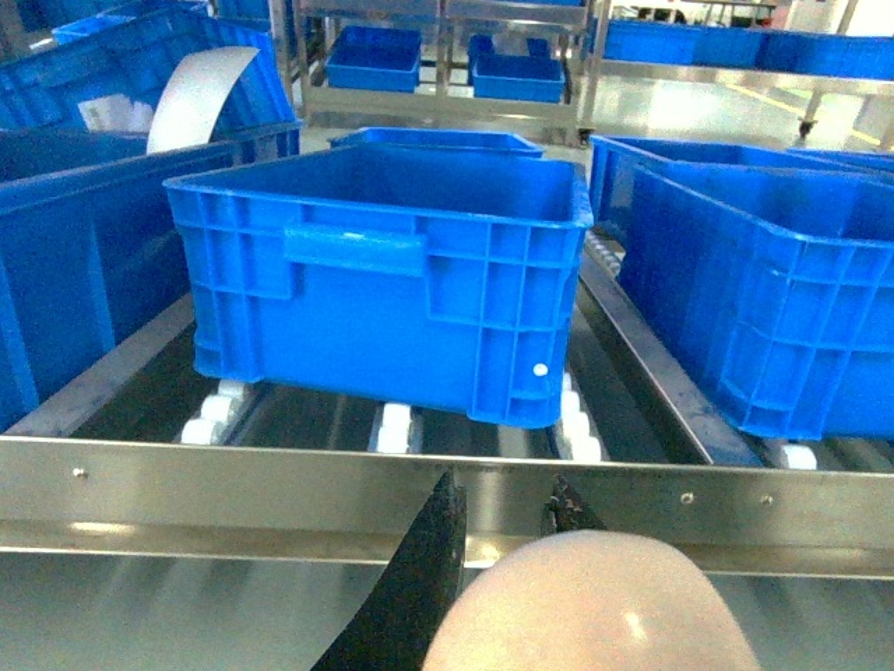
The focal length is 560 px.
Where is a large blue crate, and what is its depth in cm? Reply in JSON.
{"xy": [442, 250], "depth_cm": 37.9}
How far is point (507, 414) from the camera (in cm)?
42.5
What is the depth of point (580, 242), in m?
0.375
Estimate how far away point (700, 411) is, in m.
0.435
